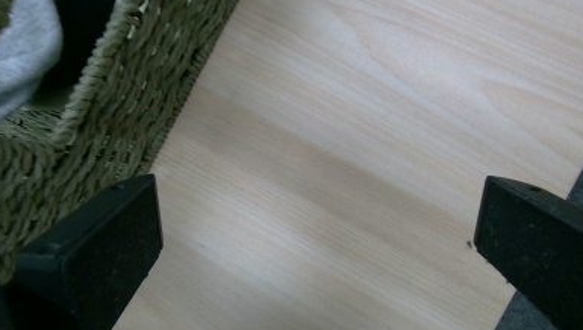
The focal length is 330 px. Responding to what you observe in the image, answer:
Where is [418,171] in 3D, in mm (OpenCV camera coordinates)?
(64, 3, 165)

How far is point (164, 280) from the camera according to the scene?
18.0cm

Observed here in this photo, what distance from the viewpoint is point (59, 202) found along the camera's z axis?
0.128 metres

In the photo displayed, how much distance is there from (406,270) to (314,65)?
115 mm

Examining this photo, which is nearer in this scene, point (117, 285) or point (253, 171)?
point (117, 285)

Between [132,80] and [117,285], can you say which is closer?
[117,285]

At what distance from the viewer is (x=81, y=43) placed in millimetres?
157

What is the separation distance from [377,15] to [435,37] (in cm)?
3.1

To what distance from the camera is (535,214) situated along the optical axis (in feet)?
0.240

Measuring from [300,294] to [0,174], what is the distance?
5.27 inches

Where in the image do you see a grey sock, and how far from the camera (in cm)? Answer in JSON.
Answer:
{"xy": [17, 52], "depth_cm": 12.9}

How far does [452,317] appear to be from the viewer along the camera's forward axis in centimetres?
16.0

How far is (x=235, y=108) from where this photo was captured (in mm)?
179

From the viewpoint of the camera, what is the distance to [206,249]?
17.8 centimetres

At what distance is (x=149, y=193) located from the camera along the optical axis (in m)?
0.083

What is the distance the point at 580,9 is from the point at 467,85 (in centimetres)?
6.2

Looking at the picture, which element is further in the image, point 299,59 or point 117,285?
point 299,59

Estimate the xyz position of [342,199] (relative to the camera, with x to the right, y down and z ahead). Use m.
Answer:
(0.026, 0.017, 0.169)
